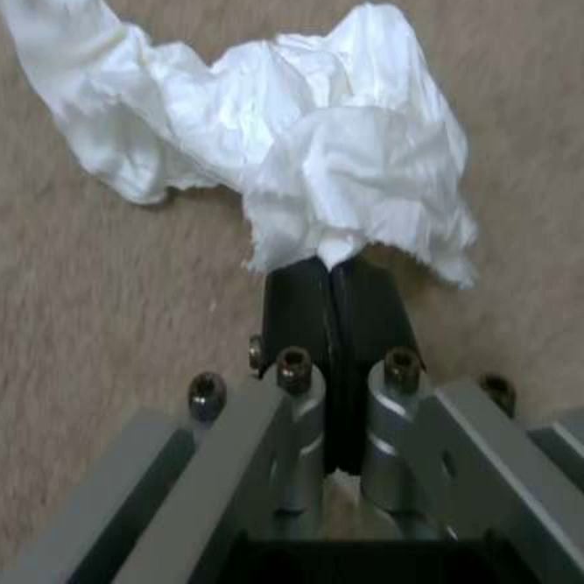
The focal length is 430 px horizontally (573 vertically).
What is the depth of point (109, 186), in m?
0.149
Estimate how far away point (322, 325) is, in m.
0.106
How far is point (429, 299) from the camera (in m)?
0.137
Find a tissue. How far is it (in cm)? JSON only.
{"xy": [334, 134], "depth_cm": 12.0}
